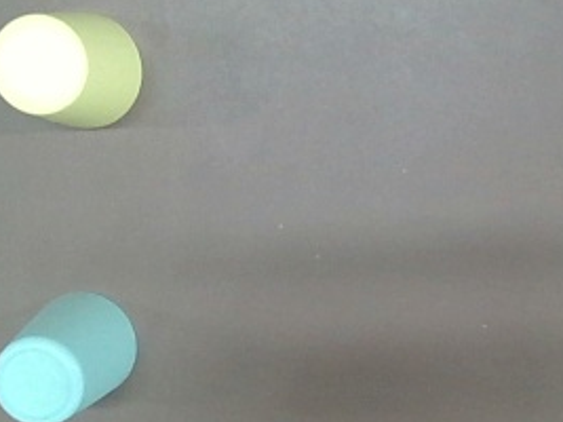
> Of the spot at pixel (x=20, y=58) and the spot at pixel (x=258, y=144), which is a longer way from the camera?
The spot at pixel (x=258, y=144) is deeper.
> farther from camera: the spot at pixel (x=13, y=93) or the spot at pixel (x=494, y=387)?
The spot at pixel (x=494, y=387) is the more distant one.
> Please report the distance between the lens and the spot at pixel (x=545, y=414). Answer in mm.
552 mm from the camera.
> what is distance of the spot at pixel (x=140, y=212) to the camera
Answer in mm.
That's 565 mm.
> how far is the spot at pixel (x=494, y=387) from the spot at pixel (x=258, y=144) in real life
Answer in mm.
Looks like 232 mm.
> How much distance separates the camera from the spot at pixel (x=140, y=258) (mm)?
Approximately 569 mm.
